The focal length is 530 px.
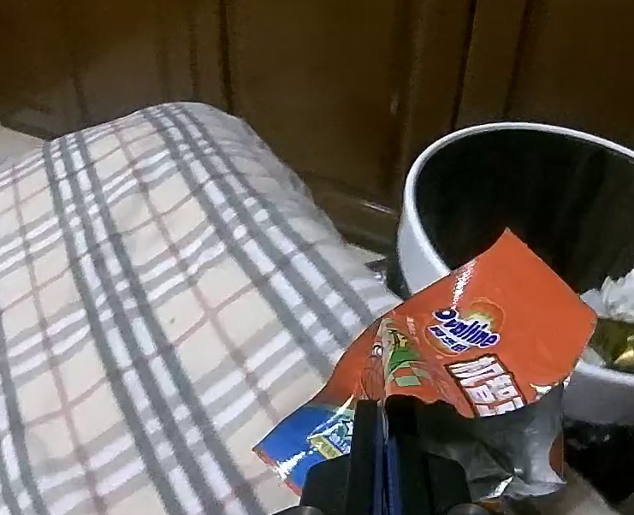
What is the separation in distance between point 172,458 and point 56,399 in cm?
7.0

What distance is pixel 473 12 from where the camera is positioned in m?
0.573

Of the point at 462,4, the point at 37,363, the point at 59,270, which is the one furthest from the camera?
the point at 462,4

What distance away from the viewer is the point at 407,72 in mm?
670

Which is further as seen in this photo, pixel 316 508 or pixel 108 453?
pixel 108 453

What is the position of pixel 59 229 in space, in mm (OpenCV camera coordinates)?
(-159, -18, 303)

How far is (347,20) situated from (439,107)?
0.555 feet

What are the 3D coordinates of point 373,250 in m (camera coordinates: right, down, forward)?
(0.096, -0.012, 0.912)

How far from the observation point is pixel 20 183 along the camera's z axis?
13.07 inches

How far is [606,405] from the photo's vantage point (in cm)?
19.0

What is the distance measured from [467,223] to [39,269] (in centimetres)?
25.3

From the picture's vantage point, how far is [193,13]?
0.777m

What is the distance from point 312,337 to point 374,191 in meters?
0.623

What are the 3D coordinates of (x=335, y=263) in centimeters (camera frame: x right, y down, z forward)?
(0.9, 0.3, 25.1)

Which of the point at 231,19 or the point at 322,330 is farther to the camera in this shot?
the point at 231,19

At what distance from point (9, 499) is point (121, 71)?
0.912 meters

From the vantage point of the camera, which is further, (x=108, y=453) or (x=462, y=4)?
(x=462, y=4)

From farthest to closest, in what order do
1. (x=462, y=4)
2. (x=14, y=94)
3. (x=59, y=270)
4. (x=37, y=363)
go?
1. (x=14, y=94)
2. (x=462, y=4)
3. (x=59, y=270)
4. (x=37, y=363)

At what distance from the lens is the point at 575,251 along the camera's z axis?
13.06 inches

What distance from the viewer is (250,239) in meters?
0.271

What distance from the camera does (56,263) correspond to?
28.5 centimetres

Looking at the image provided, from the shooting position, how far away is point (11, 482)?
0.192 metres

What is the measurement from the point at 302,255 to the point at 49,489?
6.28 inches
